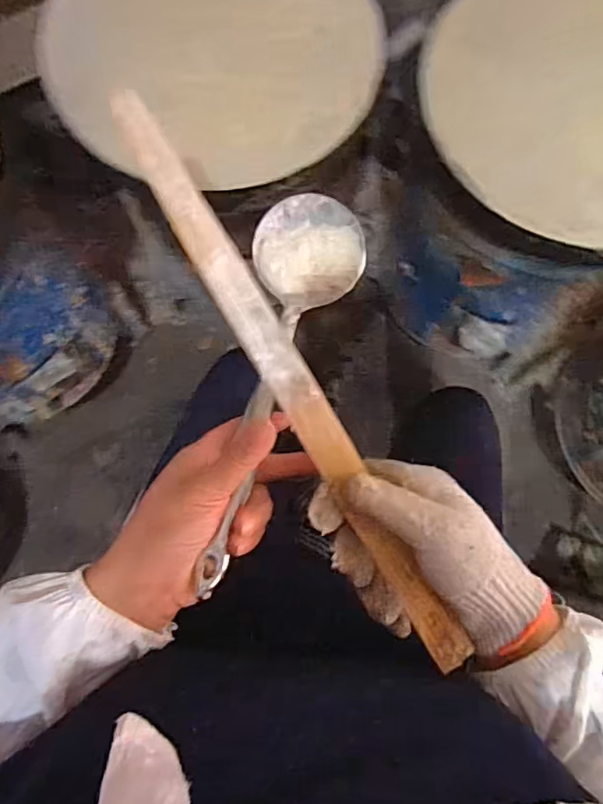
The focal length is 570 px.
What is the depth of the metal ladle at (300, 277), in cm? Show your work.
Opposite edges: (358, 222), (195, 578)
Physical size ≈ 29.7 cm
Size in pixels = √((358 − 195)² + (578 − 222)²) = 392 px
Depth = focal length × physical size / size in pixels = 570 × 29.7 / 392 = 43.2 cm
